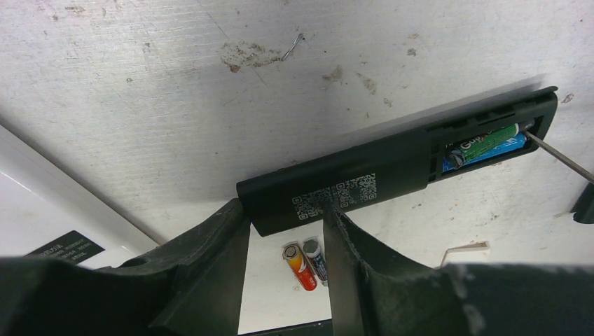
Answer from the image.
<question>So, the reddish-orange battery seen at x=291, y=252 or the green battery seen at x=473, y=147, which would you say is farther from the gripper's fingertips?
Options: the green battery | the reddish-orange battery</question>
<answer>the green battery</answer>
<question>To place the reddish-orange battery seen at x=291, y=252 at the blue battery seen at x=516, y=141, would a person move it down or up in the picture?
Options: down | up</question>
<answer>up</answer>
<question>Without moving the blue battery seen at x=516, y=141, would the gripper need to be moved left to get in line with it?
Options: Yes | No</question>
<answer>No</answer>
